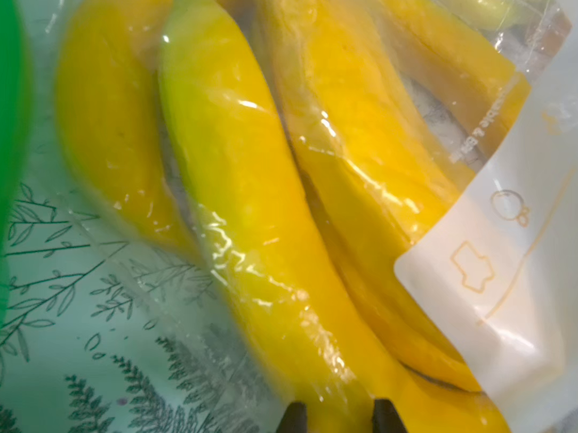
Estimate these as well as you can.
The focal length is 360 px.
* **the banana located at x=248, y=184 distance from point x=113, y=116 (inches):** 2.1
* **point x=160, y=350 to point x=287, y=23 dist (inches):** 4.2
* **point x=36, y=336–point x=145, y=107 distance (inches):** 2.9
* **distance from camera to point x=36, y=336 (inches):** 4.7
* **camera-to-banana located at x=248, y=184 distance (inches):** 3.8
* **distance from camera to point x=237, y=407 (inches):** 4.8
* **straight-line distance point x=237, y=407 to point x=187, y=315 (inches):** 1.3
* **point x=187, y=315 depth value (inches):** 5.1
